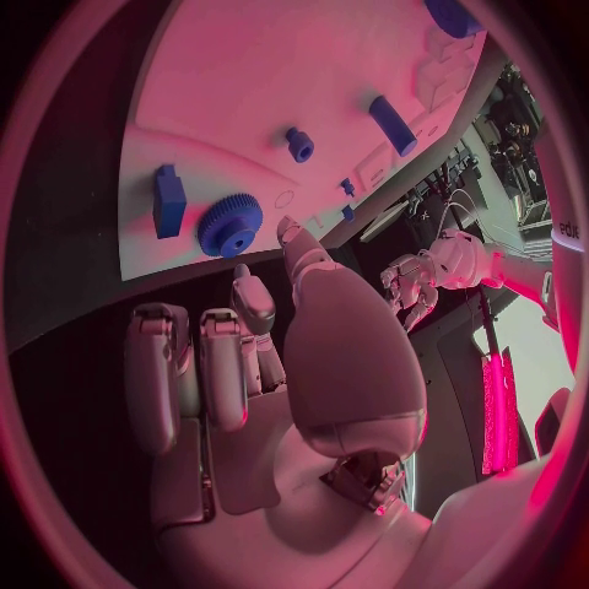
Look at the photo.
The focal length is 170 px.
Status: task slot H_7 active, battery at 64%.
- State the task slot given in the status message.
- The active task slot is H_7.
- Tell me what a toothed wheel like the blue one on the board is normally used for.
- A gear is normally used to pass turning motion from one part to another.
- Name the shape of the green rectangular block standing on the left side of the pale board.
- It's blue, not green; a rectangular block.
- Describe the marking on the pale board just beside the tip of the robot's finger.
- There is a thin circular outline marked on the board.
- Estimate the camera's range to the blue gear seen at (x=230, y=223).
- It's 12.1 cm away.
